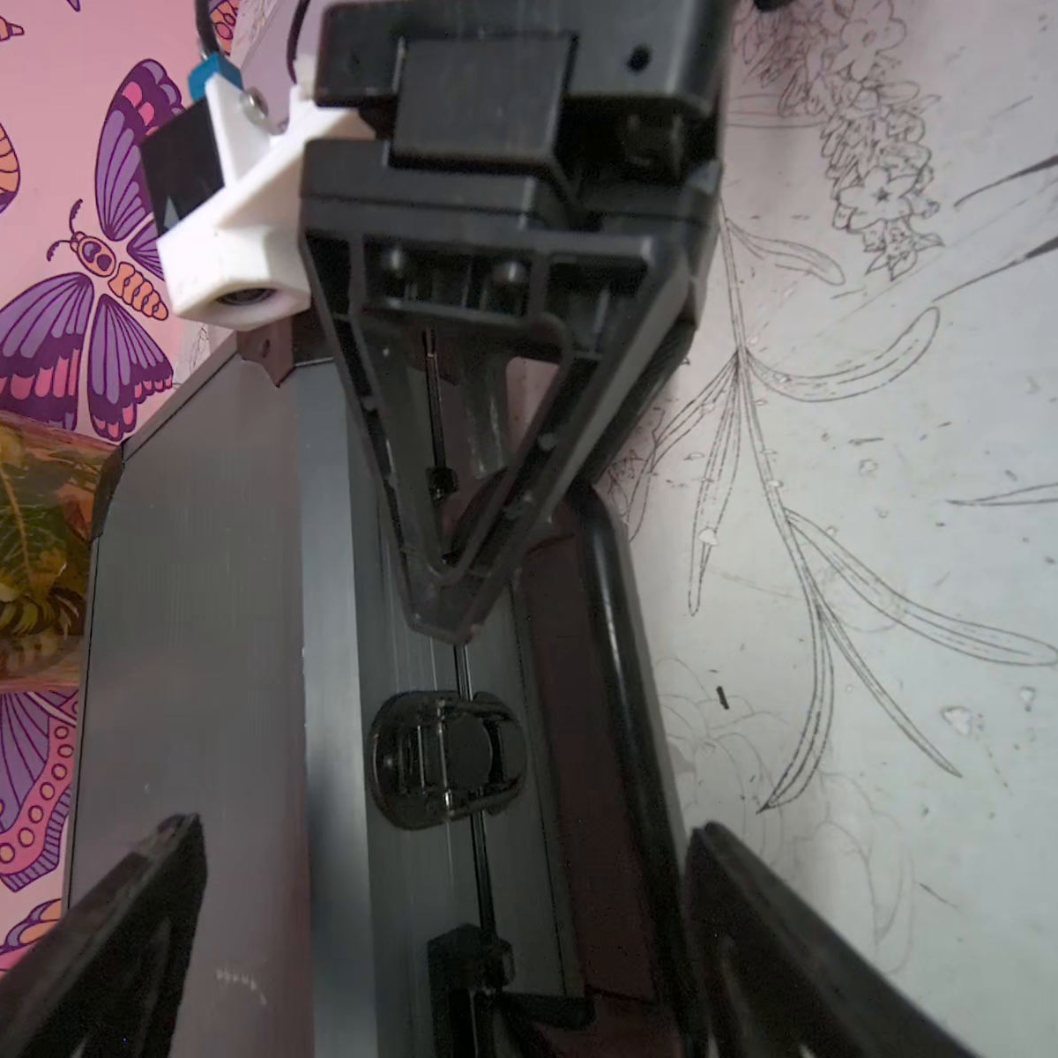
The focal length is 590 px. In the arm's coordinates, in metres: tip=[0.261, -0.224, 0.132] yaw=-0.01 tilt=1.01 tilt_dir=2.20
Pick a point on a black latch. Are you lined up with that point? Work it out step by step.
Black latch: at (447, 747)
Spot straight below the gripper: (732, 778)
Gap right in the picture ≈ -0.043 m
Gap up in the picture ≈ 0.012 m
Picture right, in the arm's axes = (cos(yaw), sin(yaw)) = (cos(-0.01), sin(-0.01)) = (1.000, -0.010)
Picture up, in the arm's axes = (-sin(yaw), cos(yaw)) = (0.010, 1.000)
Move = gap right × picture right + gap up × picture up = -0.043 × (1.000, -0.010) + 0.012 × (0.010, 1.000) = (-0.043, 0.012) m
New position = tip + move = (0.261, -0.224) + (-0.043, 0.012) = (0.218, -0.212) m
Length of the move = √((-0.043)² + 0.012²) = 0.045 m
Lined up (within 0.02 m)? 0.045 ≥ 0.02, so no
